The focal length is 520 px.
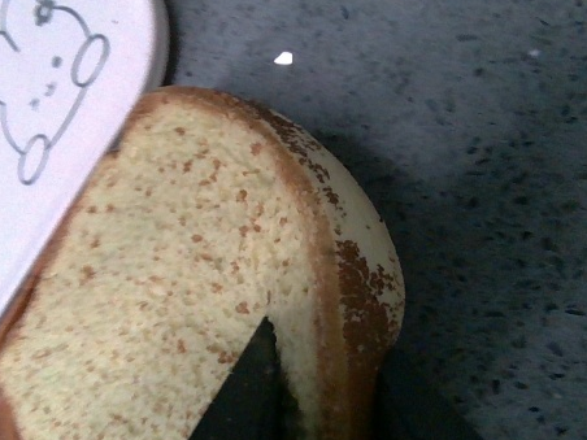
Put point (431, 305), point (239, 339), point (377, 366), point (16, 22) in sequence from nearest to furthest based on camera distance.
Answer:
1. point (377, 366)
2. point (239, 339)
3. point (431, 305)
4. point (16, 22)

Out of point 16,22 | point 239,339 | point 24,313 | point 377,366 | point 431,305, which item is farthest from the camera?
point 16,22

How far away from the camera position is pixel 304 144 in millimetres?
100

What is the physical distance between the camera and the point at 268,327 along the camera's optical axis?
9.2 centimetres

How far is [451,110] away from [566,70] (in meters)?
0.026

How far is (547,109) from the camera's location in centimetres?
12.2

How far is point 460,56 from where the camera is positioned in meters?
0.132

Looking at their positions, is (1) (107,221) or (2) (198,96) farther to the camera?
(1) (107,221)

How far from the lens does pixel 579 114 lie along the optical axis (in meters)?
0.119

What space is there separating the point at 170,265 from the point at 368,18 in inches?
3.39

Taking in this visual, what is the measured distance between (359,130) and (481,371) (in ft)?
0.228

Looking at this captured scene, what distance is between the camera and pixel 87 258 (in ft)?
0.469

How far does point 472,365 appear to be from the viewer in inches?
5.11

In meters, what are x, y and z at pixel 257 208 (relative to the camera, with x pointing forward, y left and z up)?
(0.102, 0.007, 0.002)

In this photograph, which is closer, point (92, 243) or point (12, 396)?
point (92, 243)

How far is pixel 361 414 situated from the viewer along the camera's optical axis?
7.7cm

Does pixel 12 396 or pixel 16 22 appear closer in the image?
pixel 12 396

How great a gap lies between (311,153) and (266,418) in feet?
0.157

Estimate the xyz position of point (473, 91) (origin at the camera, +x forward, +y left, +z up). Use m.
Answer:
(0.130, -0.044, 0.032)

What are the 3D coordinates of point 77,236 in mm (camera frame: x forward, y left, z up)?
(146, 63, -5)

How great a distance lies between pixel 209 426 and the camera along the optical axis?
0.070 metres

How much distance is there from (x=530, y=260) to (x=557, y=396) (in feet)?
0.102

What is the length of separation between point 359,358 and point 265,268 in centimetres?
2.6
